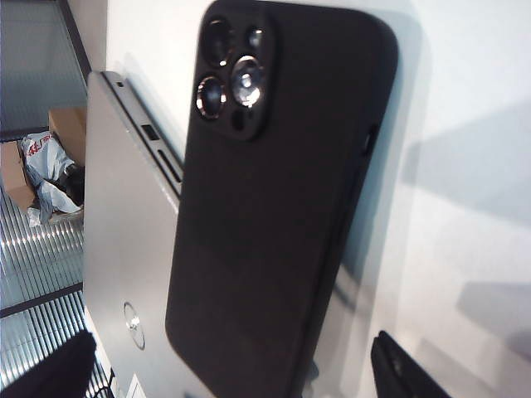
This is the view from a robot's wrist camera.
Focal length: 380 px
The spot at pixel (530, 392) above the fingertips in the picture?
no

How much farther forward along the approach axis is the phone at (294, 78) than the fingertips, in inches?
2.4

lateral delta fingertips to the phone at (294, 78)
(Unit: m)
right 0.015

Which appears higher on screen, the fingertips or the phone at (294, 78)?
the phone at (294, 78)

